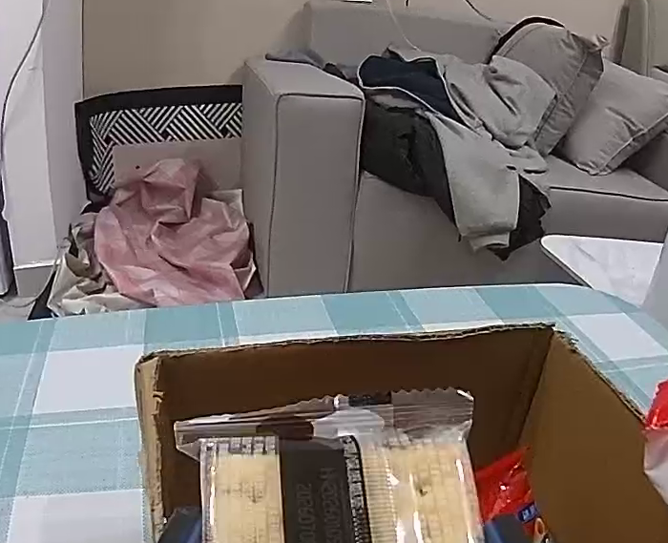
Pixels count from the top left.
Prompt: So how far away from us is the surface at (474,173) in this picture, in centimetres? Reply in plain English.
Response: Approximately 126.9cm.

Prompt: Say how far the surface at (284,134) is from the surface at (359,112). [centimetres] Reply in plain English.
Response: Estimated: 15.9cm.

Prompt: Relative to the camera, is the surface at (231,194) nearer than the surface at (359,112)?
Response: Nope

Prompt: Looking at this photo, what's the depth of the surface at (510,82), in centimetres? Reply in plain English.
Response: I'd say 149.0cm.

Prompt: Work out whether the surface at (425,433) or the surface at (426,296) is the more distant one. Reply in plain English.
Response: The surface at (426,296), I'd say.

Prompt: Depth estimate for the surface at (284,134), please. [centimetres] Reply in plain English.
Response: I'd estimate 115.8cm.

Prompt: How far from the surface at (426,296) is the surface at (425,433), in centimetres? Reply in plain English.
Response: It's about 41.2cm.

